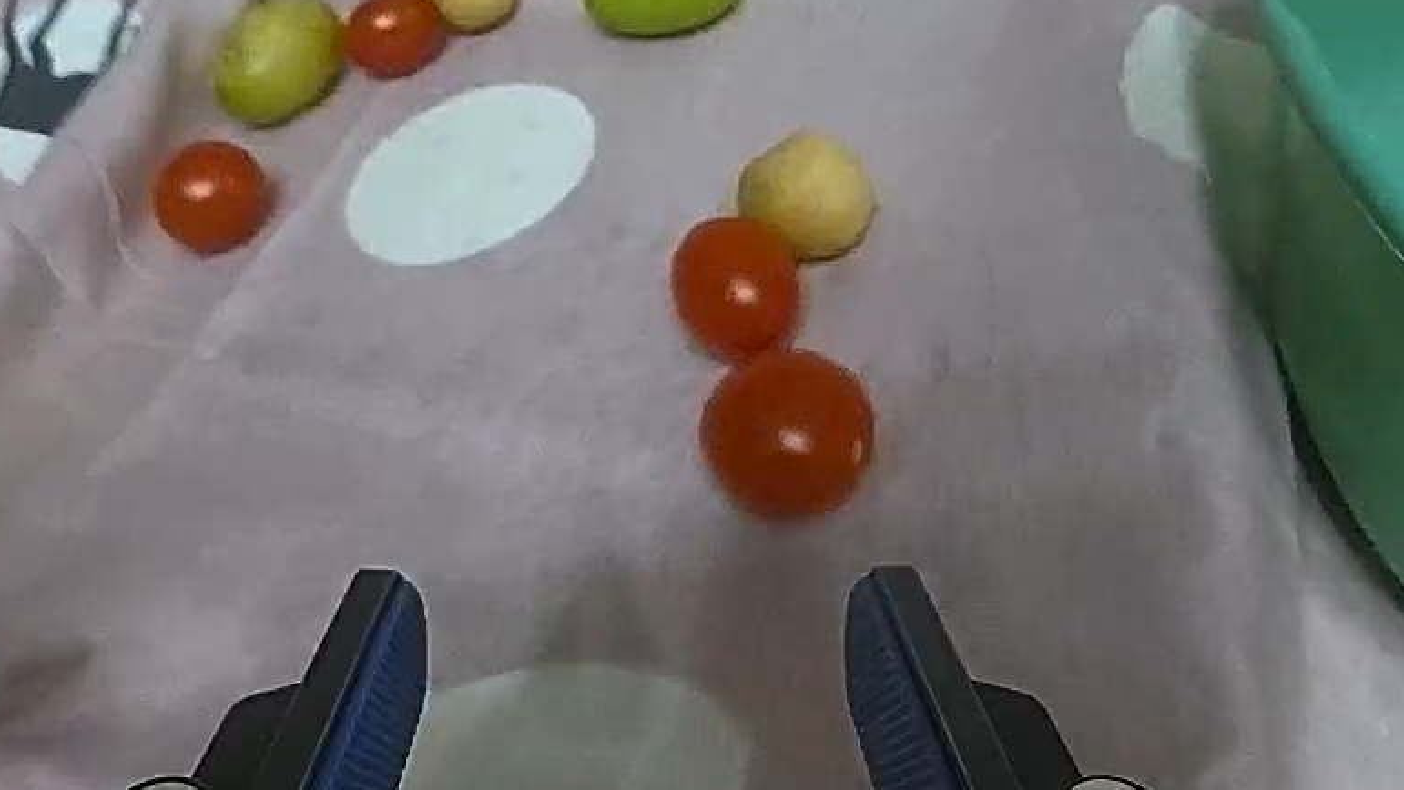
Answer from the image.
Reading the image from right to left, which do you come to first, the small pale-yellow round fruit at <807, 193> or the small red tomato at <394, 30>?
The small pale-yellow round fruit
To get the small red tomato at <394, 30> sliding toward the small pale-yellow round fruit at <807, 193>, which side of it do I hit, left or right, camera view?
Left
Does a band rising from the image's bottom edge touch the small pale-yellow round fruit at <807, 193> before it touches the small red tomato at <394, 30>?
Yes
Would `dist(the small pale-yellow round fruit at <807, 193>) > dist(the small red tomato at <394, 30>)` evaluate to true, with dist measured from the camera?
No
